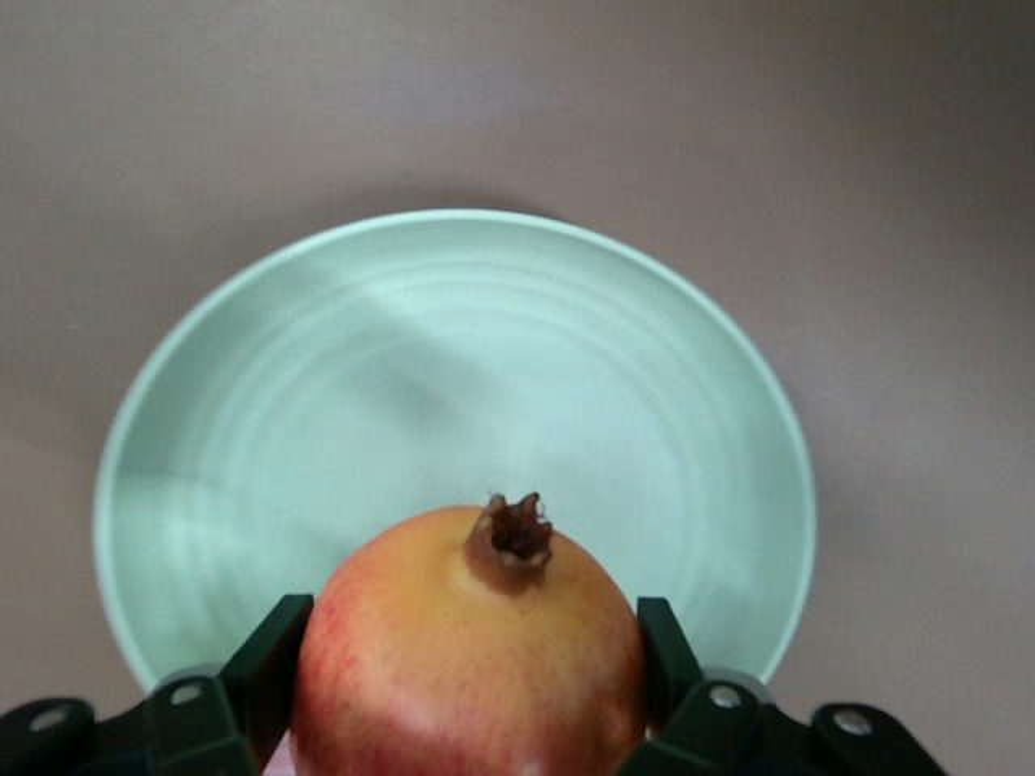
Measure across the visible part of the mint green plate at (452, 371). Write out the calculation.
Actual span ≈ 21.4 cm
Opposite edges: (104, 453), (805, 445)
Apparent span = sqrt((805 - 104)^2 + (453 - 445)^2) = 701 px
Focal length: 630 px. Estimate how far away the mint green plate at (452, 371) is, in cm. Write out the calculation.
Depth = focal length * actual span / apparent span = 630 * 21.4 / 701 = 19.2 cm
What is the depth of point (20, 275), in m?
0.19
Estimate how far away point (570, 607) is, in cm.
12.0
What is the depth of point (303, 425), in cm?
20.3
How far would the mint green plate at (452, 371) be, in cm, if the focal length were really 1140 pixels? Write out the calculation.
Depth = focal length * actual span / apparent span = 1140 * 21.4 / 701 = 34.8 cm
